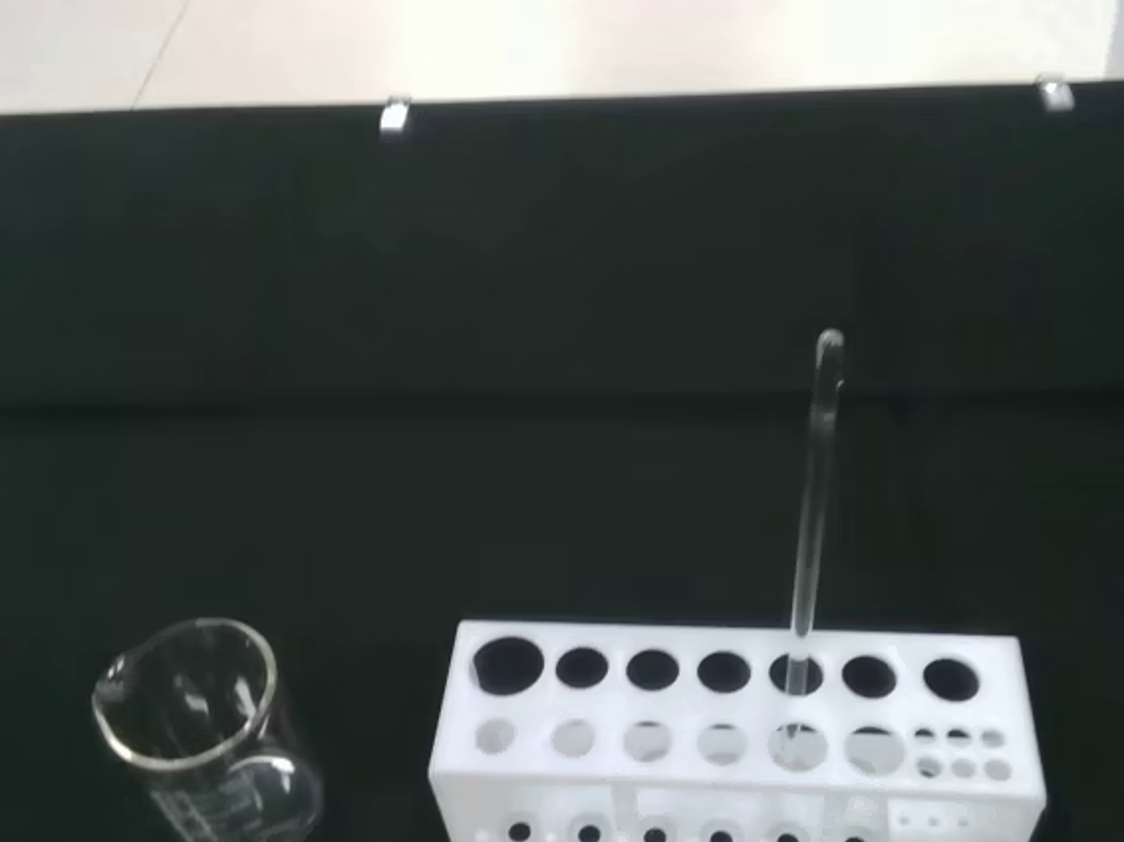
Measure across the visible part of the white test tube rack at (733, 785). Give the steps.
Physical span ≈ 22.6 cm
Edge pixels: (431, 782), (1044, 799)
Span in pixels = √((1044 − 431)² + (799 − 782)²) = 613 px
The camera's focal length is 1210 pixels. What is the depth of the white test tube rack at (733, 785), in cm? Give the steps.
Distance = focal length × physical span / span in pixels = 1210 × 22.6 / 613 = 44.6 cm
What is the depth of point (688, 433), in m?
0.698
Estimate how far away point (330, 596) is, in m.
0.628
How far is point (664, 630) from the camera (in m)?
0.498
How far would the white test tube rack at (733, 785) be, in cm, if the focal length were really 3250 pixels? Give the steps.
Distance = focal length × physical span / span in pixels = 3250 × 22.6 / 613 = 119.8 cm
